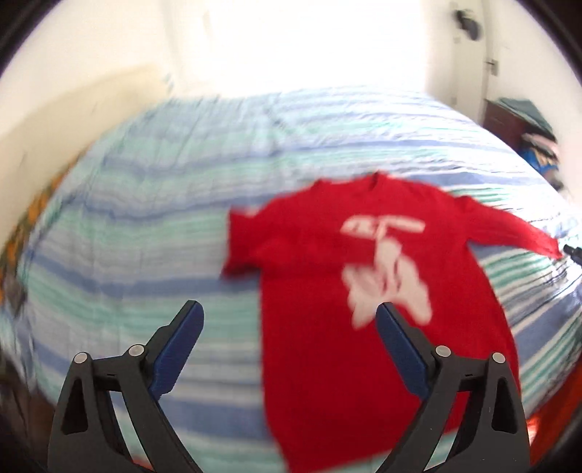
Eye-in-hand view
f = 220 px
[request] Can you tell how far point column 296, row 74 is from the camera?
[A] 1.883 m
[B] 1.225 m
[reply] B
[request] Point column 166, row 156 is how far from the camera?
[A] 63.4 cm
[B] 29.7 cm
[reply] A
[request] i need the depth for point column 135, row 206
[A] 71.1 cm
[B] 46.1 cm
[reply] B
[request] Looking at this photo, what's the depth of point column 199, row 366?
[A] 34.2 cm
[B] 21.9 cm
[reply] B
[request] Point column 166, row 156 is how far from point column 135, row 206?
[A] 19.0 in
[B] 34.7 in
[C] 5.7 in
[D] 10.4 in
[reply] D
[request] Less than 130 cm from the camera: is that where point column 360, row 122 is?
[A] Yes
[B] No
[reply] A
